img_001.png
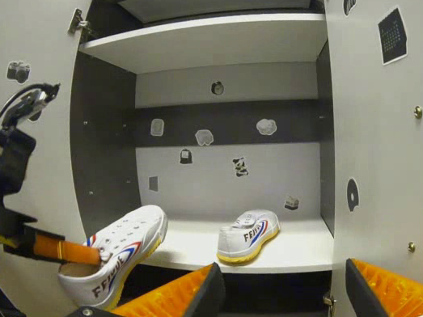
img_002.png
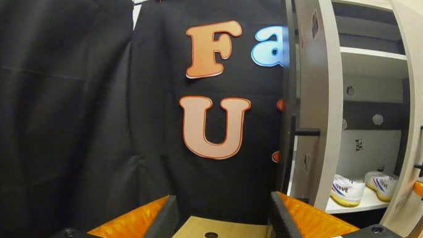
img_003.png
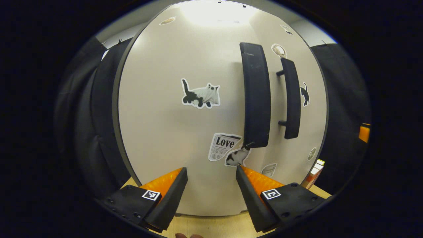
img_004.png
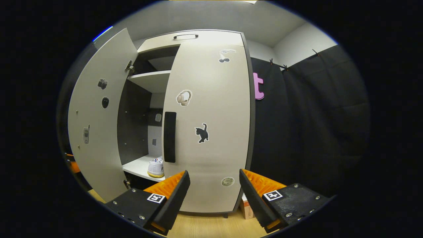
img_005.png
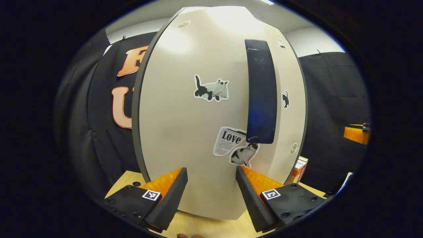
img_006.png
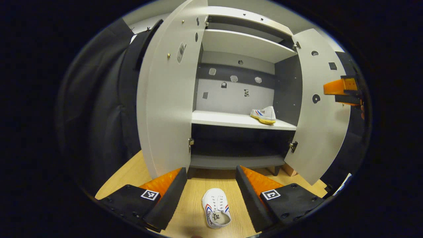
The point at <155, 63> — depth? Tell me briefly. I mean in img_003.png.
13.3 cm from the camera.
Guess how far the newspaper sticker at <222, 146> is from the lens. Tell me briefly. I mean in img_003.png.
Depth: 15.5 cm.
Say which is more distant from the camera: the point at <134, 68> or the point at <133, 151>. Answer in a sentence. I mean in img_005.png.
It's the point at <133, 151>.
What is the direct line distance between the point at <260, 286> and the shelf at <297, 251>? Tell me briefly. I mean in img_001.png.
Roughly 25.8 cm.
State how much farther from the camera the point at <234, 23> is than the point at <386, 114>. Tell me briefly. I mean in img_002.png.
Approximately 25.7 cm.
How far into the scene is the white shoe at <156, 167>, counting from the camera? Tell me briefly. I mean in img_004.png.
Approximately 31.3 cm.
